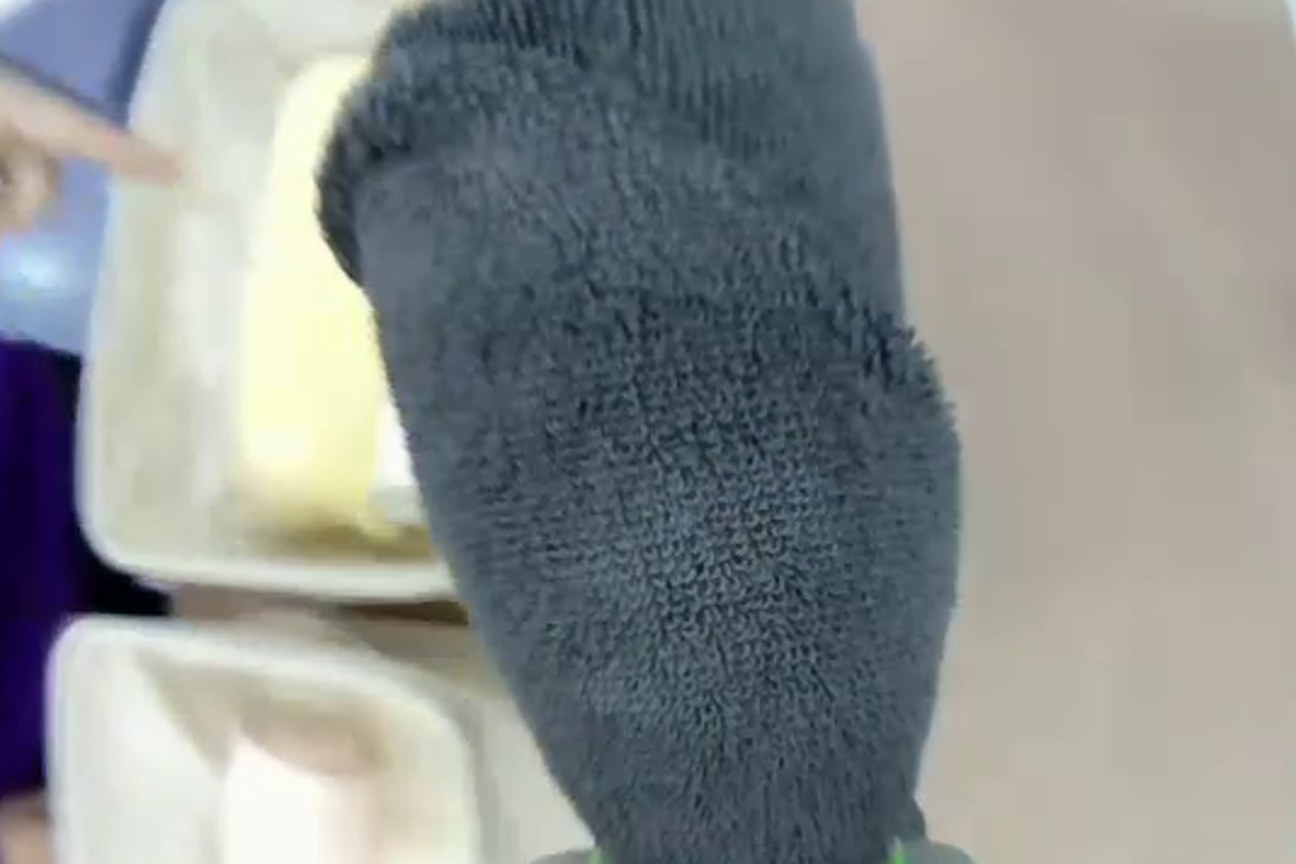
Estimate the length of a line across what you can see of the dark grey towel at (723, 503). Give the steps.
Physical size ≈ 6.2 cm
Endpoints: (464, 596), (951, 422)
Apparent size = sqrt((951 - 464)^2 + (596 - 422)^2) = 517 px
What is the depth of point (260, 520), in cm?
33.6
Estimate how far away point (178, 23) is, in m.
0.305
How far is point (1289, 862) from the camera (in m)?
0.324
